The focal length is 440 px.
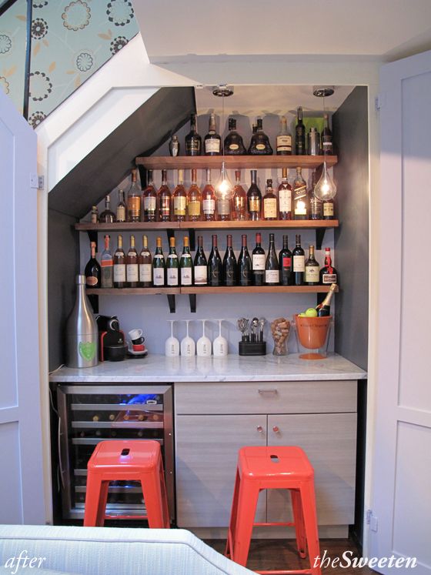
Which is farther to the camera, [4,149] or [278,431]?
[278,431]

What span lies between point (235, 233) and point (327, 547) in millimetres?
1763

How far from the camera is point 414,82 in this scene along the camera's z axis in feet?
6.14

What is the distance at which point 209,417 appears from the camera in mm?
2199

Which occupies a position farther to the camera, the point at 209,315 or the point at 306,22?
the point at 209,315

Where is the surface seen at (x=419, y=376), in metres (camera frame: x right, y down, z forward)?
(0.86, 0.37, 1.87)

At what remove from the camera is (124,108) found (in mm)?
2113

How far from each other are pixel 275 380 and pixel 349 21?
1.57m

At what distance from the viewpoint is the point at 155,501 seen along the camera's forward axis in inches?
71.1

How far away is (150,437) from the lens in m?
2.30

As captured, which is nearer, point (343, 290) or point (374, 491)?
point (374, 491)

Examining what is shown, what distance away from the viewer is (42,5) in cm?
215

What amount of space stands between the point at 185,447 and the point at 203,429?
5.1 inches

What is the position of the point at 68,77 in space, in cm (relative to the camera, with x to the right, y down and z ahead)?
(-70, -100, 212)

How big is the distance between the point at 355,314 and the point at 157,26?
1606mm

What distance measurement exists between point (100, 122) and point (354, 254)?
1.43m

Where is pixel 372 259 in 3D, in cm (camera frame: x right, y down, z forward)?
(73, -13, 205)

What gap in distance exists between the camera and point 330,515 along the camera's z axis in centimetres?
220

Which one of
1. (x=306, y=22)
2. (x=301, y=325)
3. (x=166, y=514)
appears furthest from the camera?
(x=301, y=325)

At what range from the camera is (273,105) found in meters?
2.54

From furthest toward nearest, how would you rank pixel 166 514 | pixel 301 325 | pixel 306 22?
pixel 301 325 > pixel 166 514 > pixel 306 22

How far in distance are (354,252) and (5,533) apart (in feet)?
6.39

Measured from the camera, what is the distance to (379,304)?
1.95 meters
